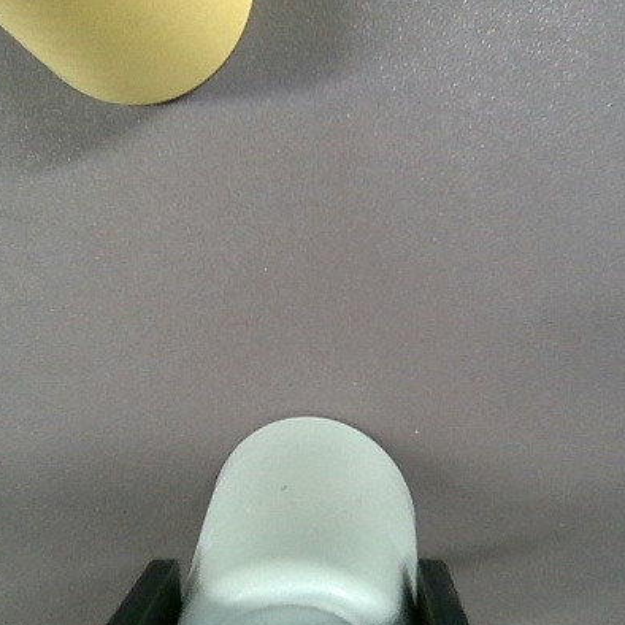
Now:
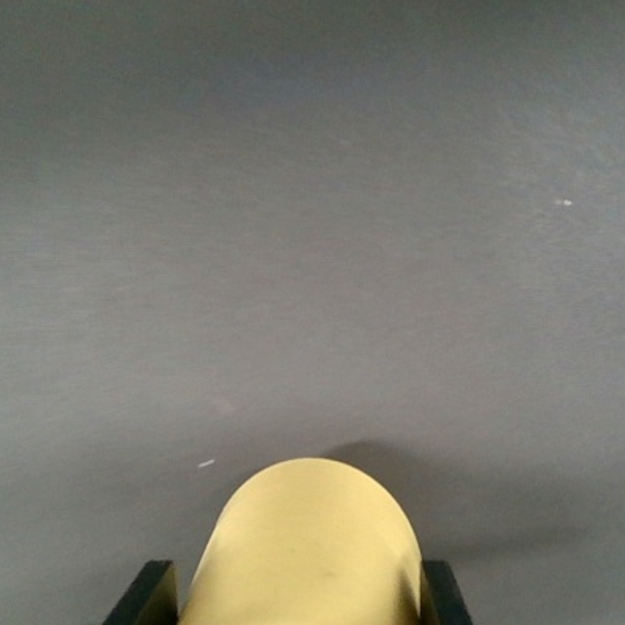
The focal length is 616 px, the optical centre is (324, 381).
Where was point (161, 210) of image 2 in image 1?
out of view
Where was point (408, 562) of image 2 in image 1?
moved
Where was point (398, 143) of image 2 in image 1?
out of view
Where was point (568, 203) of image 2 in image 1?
out of view
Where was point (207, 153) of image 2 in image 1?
out of view
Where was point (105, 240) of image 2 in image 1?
out of view
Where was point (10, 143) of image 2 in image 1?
out of view
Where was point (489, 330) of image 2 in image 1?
out of view
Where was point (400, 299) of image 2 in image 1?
out of view
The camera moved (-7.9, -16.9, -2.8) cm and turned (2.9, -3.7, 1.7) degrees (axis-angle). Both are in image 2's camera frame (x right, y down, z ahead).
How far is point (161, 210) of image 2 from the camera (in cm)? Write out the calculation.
In image 1: out of view, so can't triangulate
Estimated depth ≈ 20.9 cm
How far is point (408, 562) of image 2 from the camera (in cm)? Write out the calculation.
In image 1: it moved, so can't triangulate
Estimated depth ≈ 15.1 cm
